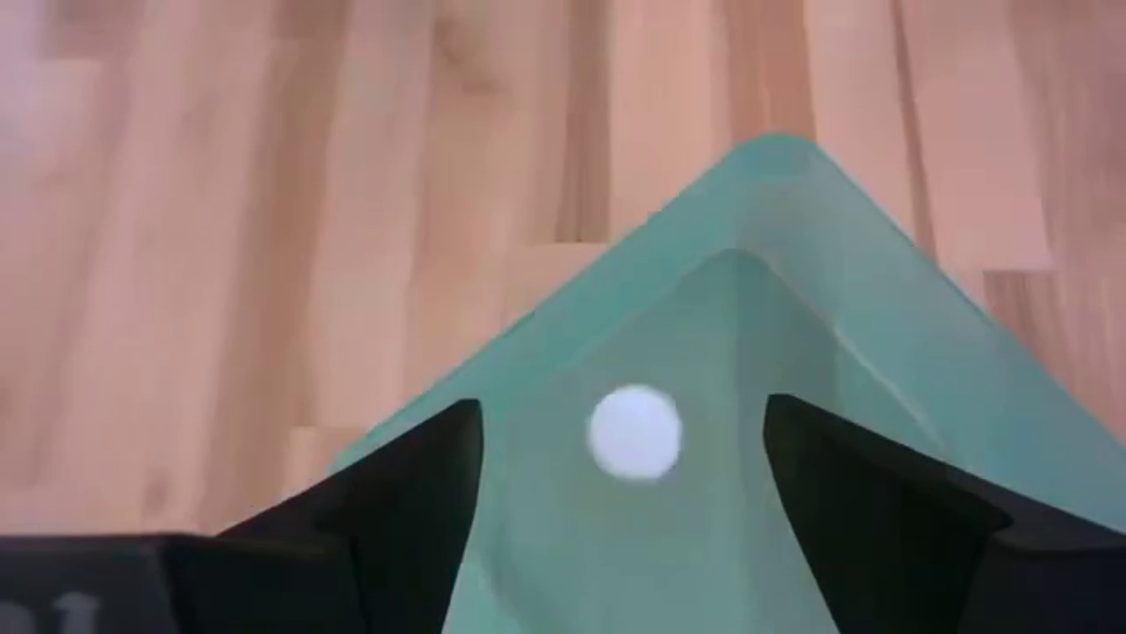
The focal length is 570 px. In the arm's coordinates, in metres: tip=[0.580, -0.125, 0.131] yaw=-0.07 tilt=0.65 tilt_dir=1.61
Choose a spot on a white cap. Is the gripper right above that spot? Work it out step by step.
White cap: at (634, 432)
Where the gripper would land: (622, 462)
Error right in the image: about 0.005 m
Error up in the image: about 0.011 m
Image right, in the arm's axes = (cos(yaw), sin(yaw)) = (cos(-0.07), sin(-0.07)) = (0.998, -0.070)
Image up, in the arm's axes = (-sin(yaw), cos(yaw)) = (0.070, 0.998)
Move = error right * image right + error up * image up = 0.005 * (0.998, -0.070) + 0.011 * (0.070, 0.998) = (0.006, 0.011) m
Target = tip + move = (0.580, -0.125) + (0.006, 0.011) = (0.586, -0.114) m
Distance to move = sqrt(0.006^2 + 0.011^2) = 0.013 m
Lined up (within 0.02 m)? 0.013 < 0.02, so yes
